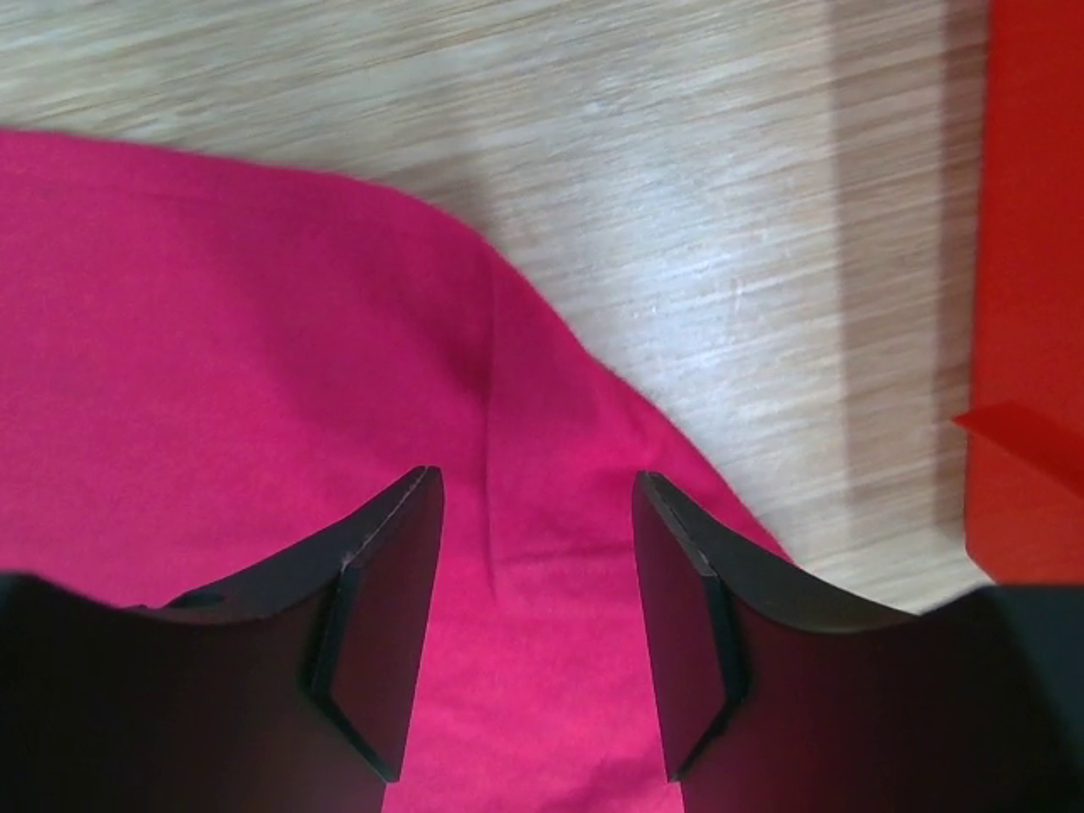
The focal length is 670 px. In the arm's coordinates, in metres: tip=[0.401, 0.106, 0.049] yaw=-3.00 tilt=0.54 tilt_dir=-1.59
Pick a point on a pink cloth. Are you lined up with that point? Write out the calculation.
Pink cloth: pixel (239, 342)
Going straight down, the gripper lands at: (522, 428)
Gap right in the picture ~ -0.071 m
Gap up in the picture ~ 0.026 m
Picture right, in the arm's axes = (cos(yaw), sin(yaw)) = (cos(-3.00), sin(-3.00)) = (-0.990, -0.141)
Picture up, in the arm's axes = (-sin(yaw), cos(yaw)) = (0.141, -0.990)
Move = gap right * picture right + gap up * picture up = -0.071 * (-0.990, -0.141) + 0.026 * (0.141, -0.990) = (0.074, -0.016) m
Goal = tip + move = (0.401, 0.106) + (0.074, -0.016) = (0.475, 0.090) m
Distance to move = sqrt(0.074**2 + (-0.016)**2) = 0.076 m
Lined up (within 0.02 m)? 0.076 >= 0.02, so no
